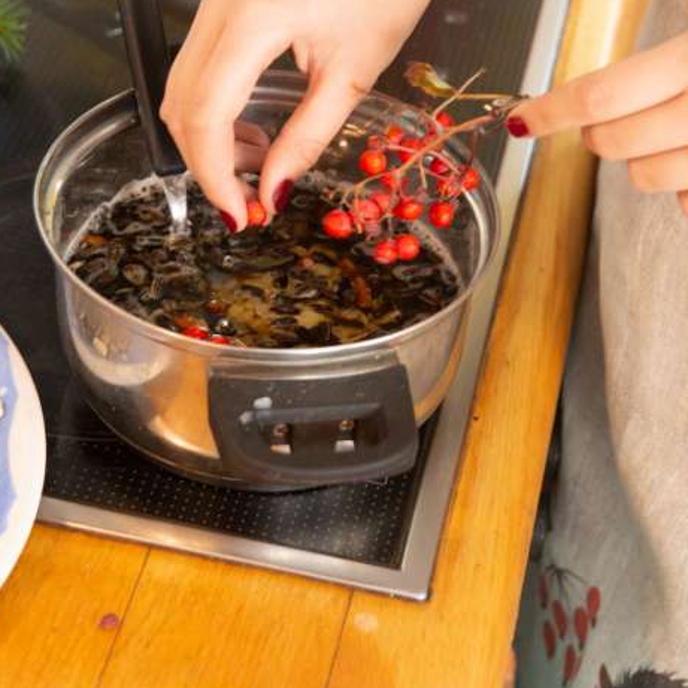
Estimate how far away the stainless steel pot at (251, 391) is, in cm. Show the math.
Opposite edges: (35, 226), (496, 226)
Real size ≈ 22.9 cm
Apparent size = 496 - 35 = 461 px
Focal length ≈ 1080 px
Depth = focal length × real size / apparent size = 1080 × 22.9 / 461 = 53.6 cm
